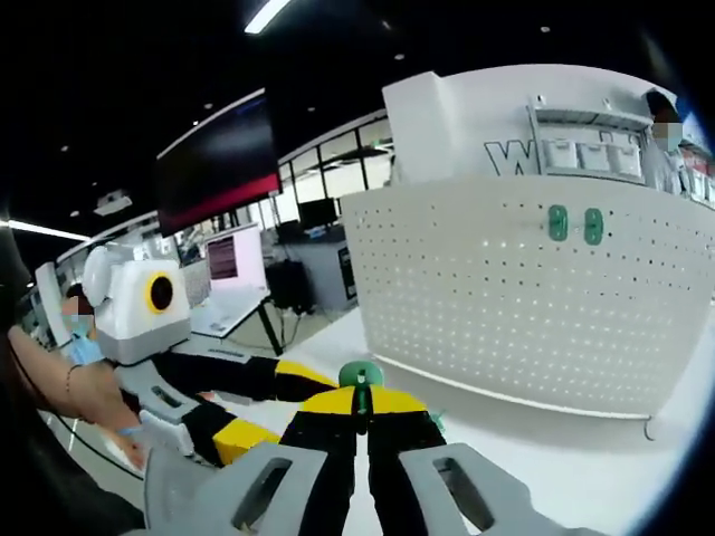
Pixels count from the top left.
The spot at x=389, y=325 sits 47.5 centimeters from the camera.
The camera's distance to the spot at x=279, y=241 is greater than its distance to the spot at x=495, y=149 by 92.8 centimeters.
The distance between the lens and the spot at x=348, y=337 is 64.9 centimeters.
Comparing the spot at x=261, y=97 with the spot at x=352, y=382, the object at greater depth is the spot at x=261, y=97.
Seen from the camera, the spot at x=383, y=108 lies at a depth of 303.2 centimeters.
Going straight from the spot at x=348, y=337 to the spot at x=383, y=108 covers 370.3 centimeters.
